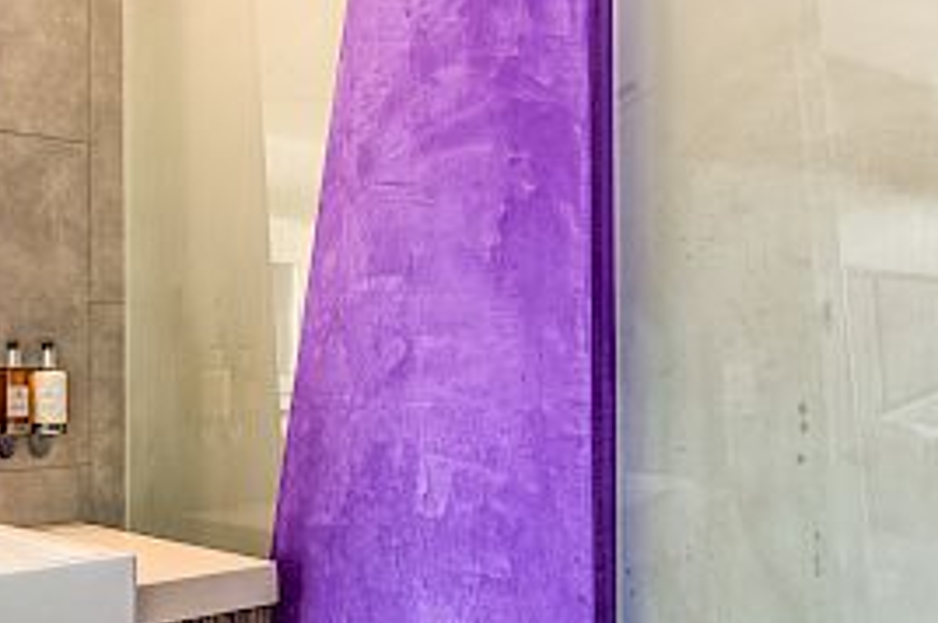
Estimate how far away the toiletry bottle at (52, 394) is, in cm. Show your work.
Opposite edges: (47, 339), (50, 437)
True span ~ 20.1 cm
Apparent span = sqrt((50 - 47)**2 + (437 - 339)**2) = 98 px
Focal length ~ 1210 px
Depth = focal length * true span / apparent span = 1210 * 20.1 / 98 = 248.2 cm
